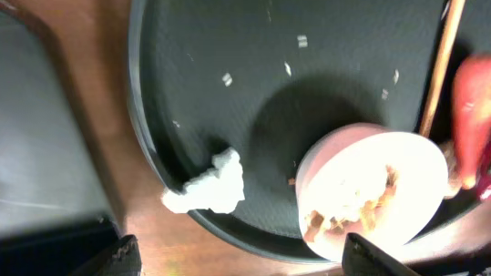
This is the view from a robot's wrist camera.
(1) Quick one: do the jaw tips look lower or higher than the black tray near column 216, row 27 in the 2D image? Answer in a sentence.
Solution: The jaw tips are lower in the 2D image.
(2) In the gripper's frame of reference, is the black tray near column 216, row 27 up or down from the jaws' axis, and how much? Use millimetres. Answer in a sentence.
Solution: You'd move 56 mm up.
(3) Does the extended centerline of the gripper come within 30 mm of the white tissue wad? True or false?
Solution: false
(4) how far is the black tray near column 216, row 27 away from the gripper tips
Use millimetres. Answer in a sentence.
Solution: The black tray is 151 mm away.
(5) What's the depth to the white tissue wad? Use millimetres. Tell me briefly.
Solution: Depth: 223 mm.
